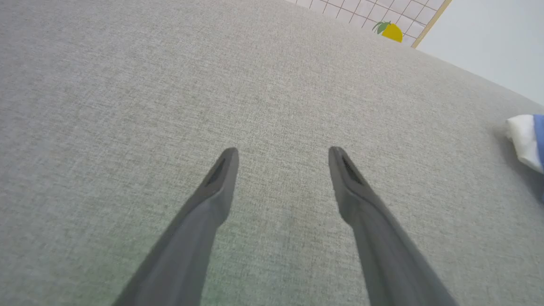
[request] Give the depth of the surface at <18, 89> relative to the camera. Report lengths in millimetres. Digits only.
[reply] 125
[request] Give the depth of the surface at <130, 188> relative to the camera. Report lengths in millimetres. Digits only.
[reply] 112
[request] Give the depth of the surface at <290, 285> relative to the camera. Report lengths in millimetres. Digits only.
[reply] 107
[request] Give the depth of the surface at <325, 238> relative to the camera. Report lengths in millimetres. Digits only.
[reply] 121
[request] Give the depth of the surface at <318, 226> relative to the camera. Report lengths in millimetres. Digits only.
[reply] 123
